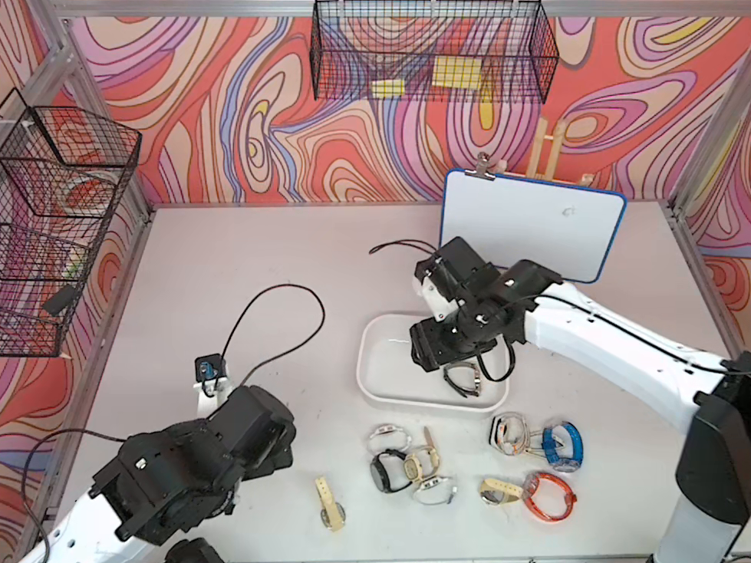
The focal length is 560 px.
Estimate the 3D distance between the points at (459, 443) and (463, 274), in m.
0.37
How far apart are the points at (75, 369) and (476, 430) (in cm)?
71.9
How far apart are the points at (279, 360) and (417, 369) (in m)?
0.43
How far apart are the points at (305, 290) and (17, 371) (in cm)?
55.5
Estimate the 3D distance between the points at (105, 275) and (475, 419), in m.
0.77
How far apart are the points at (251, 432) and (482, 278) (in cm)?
30.6
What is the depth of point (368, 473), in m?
0.86
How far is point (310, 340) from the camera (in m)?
0.58
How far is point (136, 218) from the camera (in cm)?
125.3
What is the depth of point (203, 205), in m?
1.26
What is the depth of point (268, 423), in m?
0.55
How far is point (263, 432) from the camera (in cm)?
53.6
